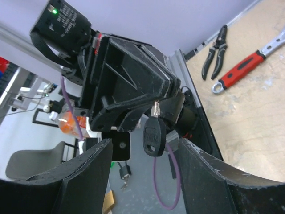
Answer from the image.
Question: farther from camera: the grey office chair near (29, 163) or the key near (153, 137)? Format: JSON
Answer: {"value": "grey office chair"}

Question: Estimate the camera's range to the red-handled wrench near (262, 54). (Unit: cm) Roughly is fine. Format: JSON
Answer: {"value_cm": 41}

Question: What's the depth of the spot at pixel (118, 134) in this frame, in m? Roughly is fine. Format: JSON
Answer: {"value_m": 0.26}

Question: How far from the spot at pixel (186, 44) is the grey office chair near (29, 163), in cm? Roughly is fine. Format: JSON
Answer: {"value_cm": 235}

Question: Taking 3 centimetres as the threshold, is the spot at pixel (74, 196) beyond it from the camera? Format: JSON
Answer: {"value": true}

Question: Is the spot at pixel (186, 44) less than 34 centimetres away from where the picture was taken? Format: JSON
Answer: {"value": false}

